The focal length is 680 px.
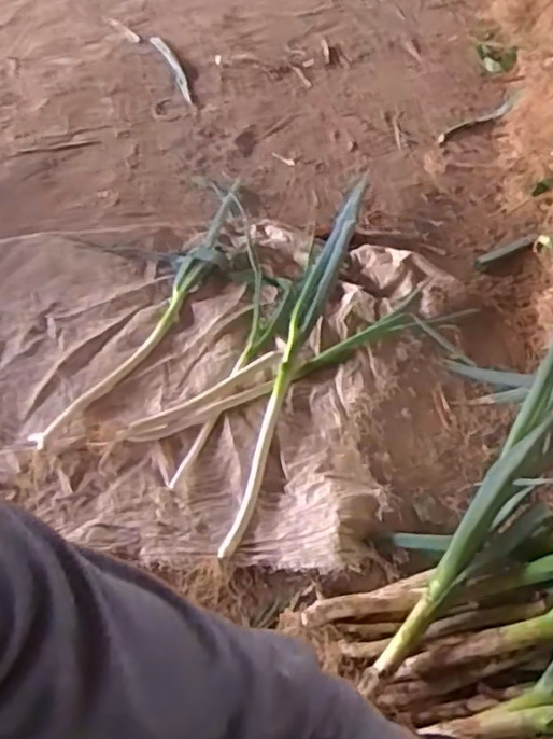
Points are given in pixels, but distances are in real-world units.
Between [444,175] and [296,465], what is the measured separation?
0.920m

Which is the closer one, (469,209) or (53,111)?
(469,209)

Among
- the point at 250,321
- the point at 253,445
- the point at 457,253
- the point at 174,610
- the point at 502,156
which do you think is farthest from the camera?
the point at 502,156

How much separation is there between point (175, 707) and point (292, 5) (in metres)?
2.720

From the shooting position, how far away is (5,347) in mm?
1315

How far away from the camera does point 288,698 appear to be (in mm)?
321

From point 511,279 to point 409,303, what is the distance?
0.880 ft

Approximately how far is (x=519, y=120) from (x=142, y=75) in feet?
3.697

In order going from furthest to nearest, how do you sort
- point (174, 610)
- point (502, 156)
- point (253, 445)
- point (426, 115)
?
point (426, 115) > point (502, 156) > point (253, 445) > point (174, 610)

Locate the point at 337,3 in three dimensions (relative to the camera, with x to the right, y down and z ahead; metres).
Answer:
(0.216, -1.296, 2.416)

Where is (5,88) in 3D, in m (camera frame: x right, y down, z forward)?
(-0.796, -0.825, 2.026)

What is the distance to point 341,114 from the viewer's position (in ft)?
6.309

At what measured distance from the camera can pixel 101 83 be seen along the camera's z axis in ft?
6.739

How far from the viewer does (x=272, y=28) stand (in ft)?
7.569

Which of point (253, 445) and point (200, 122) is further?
point (200, 122)

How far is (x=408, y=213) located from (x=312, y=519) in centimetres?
85.3

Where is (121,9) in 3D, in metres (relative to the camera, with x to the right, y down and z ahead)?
(-0.539, -1.251, 2.380)

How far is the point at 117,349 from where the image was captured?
1312 millimetres

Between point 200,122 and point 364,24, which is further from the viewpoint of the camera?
point 364,24

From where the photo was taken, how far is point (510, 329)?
1.306 m

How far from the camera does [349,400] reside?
1.181m

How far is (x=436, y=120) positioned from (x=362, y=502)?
50.87 inches

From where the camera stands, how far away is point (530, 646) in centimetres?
81.5
